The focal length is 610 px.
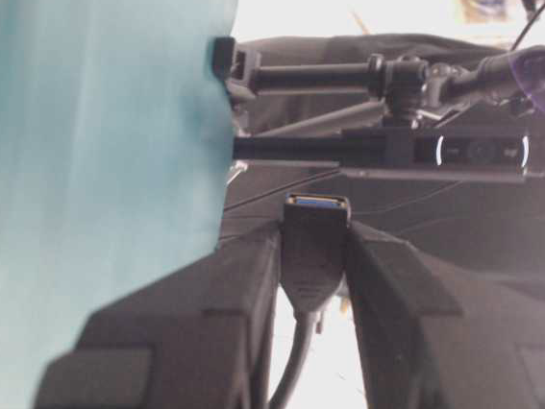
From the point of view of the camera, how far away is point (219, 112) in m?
0.532

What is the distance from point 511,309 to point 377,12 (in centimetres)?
332.9

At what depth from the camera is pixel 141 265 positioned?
0.428m

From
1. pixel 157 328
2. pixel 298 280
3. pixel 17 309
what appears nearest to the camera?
pixel 157 328

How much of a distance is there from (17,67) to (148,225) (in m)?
0.154

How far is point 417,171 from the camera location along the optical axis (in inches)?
18.35

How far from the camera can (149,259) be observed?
43.7cm

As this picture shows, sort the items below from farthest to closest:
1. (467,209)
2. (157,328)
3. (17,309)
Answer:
(467,209) > (17,309) > (157,328)

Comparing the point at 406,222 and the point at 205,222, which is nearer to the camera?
the point at 205,222

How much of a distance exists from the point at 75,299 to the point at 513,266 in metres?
0.631

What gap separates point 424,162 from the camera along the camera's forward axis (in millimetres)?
463

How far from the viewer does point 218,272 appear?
103mm

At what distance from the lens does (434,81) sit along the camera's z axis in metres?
0.539

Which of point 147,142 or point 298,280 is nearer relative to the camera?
point 298,280

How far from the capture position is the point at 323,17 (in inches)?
119.14

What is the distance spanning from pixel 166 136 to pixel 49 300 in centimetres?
15.5

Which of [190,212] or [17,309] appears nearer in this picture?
[17,309]

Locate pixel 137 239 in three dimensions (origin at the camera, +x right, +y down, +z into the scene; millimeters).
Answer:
(-93, 24, 422)

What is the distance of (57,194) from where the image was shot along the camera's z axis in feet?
1.135

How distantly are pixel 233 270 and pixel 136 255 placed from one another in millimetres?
330

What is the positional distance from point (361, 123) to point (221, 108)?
7.77 inches

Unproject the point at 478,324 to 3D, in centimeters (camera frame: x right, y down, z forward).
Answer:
(2.7, 1.6, 8.1)

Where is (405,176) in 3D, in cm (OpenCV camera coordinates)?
(10.3, -2.2, 47.4)
